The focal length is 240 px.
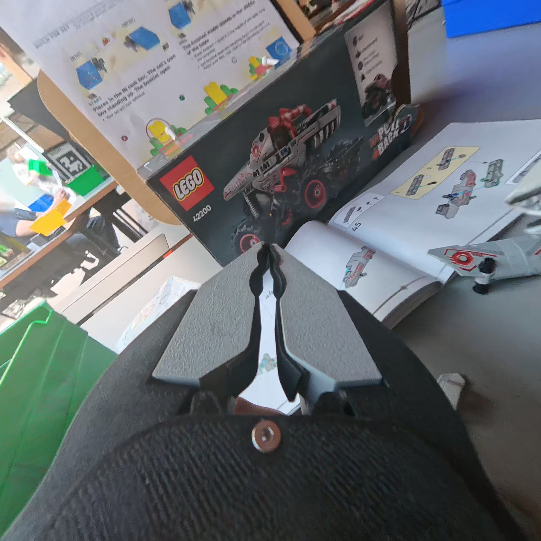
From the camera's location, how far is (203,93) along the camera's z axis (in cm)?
30.0

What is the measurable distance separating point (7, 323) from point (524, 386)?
10.791 ft

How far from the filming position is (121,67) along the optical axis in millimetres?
277

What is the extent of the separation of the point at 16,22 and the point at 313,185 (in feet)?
1.221

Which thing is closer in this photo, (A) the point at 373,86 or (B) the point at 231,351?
(B) the point at 231,351

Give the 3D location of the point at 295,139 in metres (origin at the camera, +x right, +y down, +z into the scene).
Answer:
(0.021, -0.115, 0.211)

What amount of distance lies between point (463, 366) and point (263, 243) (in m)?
0.130

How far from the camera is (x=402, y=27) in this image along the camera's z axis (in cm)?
28.2

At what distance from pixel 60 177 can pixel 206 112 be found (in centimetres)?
213.1

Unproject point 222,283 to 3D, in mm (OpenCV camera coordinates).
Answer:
(-20, 5, 99)

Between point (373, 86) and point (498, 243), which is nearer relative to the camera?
point (498, 243)

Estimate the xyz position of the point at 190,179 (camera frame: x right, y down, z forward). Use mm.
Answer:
(-61, -69, 181)

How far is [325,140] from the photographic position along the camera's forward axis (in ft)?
0.741

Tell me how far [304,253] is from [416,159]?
0.172 m

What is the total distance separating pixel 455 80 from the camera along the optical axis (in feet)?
1.108

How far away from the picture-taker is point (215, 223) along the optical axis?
0.672ft

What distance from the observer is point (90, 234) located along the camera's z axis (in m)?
1.606

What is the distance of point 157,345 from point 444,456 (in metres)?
0.076

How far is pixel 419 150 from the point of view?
0.277 metres

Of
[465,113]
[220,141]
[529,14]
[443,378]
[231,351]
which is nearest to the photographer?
[231,351]

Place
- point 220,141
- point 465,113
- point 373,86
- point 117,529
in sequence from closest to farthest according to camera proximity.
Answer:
point 117,529
point 220,141
point 373,86
point 465,113

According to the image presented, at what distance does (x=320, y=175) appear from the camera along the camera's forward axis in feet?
0.786

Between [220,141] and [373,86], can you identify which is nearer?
[220,141]
